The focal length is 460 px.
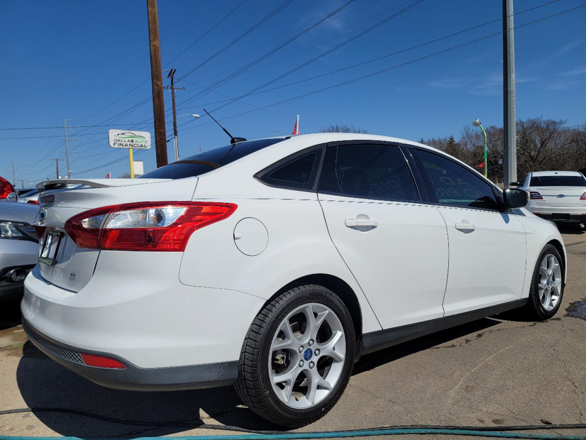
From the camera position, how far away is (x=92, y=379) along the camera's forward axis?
6.66 ft

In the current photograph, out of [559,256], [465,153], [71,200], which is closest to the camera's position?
[71,200]

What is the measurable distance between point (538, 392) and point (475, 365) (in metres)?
0.48

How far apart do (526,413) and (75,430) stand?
2.46m

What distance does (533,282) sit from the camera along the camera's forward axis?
404 cm

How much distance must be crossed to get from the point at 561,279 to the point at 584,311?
42cm

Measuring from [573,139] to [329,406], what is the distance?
49456 mm

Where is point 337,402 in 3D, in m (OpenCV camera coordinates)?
(0.26, 1.08, 2.72)

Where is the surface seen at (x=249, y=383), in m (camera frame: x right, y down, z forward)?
(-0.20, 0.77, 2.15)

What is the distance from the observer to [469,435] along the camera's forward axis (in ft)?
7.69

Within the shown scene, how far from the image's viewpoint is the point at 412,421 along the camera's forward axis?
2.49m

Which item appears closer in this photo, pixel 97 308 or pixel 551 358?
pixel 97 308

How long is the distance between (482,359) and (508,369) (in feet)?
0.74

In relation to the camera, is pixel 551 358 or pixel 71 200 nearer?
pixel 71 200

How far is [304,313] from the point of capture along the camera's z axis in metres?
2.41

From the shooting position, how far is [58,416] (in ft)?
8.51

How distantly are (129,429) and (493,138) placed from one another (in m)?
52.8

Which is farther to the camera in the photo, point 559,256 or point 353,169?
point 559,256

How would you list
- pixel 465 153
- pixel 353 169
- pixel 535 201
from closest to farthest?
pixel 353 169
pixel 535 201
pixel 465 153

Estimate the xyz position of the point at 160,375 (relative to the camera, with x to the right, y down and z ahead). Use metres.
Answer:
(-0.57, 0.67, 1.99)

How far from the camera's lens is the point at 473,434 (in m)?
2.34

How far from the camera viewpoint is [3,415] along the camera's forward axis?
2.61m

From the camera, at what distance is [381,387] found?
2924 mm
